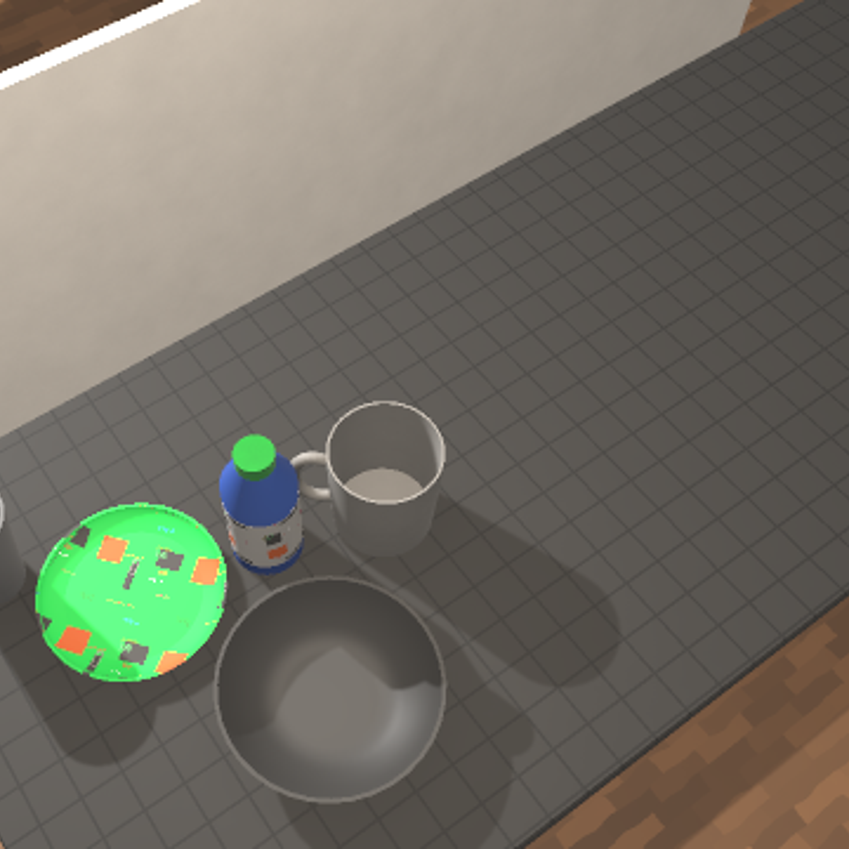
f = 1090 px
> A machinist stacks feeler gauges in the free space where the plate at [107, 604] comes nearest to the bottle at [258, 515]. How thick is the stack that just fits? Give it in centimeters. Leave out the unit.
1
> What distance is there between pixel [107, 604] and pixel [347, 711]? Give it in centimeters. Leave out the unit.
21
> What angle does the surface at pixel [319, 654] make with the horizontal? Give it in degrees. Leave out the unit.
1
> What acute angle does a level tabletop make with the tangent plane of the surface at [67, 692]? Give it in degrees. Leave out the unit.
0
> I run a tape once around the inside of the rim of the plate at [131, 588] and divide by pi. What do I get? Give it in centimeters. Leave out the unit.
14
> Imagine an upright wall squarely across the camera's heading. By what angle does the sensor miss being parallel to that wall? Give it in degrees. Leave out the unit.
58
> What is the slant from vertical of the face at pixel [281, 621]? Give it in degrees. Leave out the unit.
47
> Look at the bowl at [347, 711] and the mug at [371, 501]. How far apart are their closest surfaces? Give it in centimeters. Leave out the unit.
4
